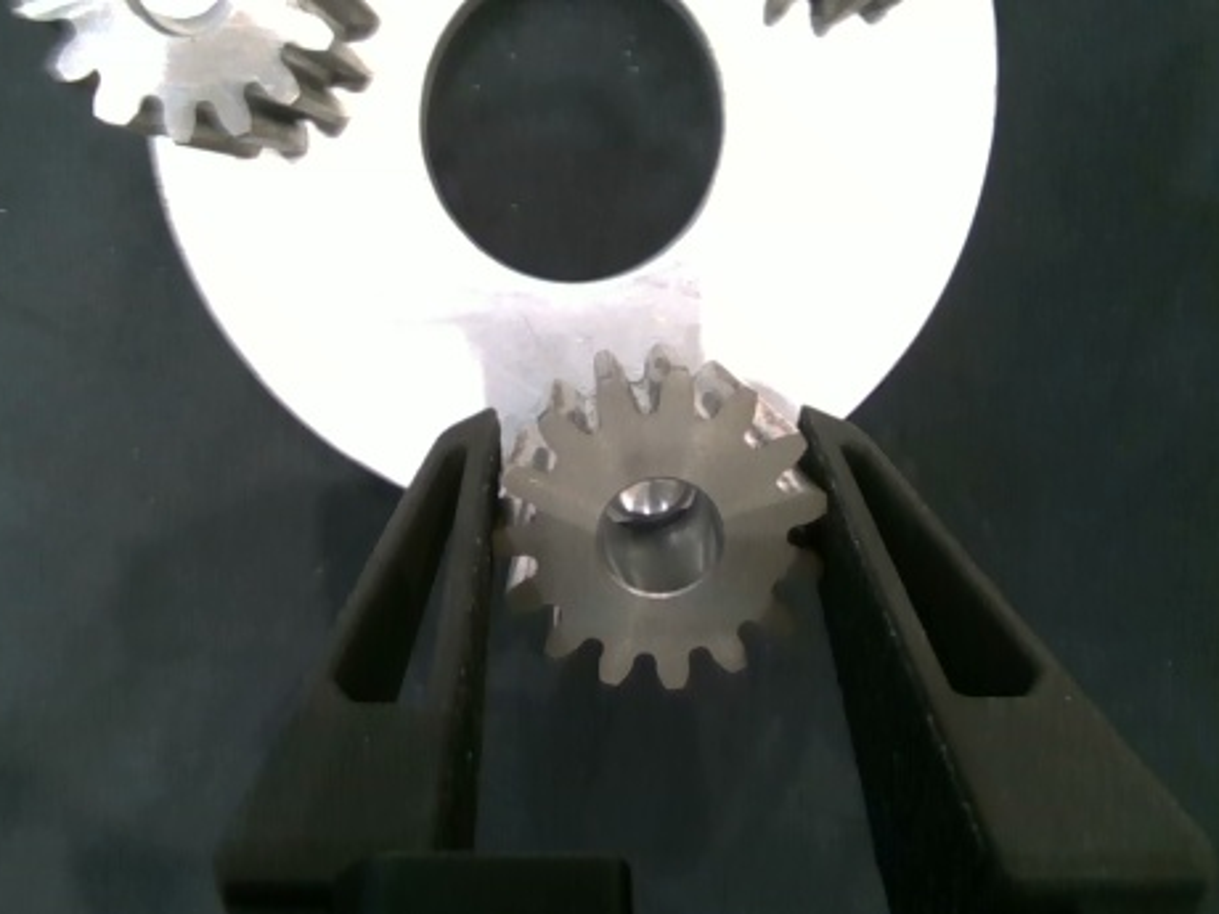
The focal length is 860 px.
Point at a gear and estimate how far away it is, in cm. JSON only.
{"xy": [621, 451], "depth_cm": 10.1}
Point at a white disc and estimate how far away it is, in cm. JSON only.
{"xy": [398, 335], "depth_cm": 14.6}
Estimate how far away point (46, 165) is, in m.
0.149
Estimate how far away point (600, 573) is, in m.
0.106
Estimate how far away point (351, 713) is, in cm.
7.4
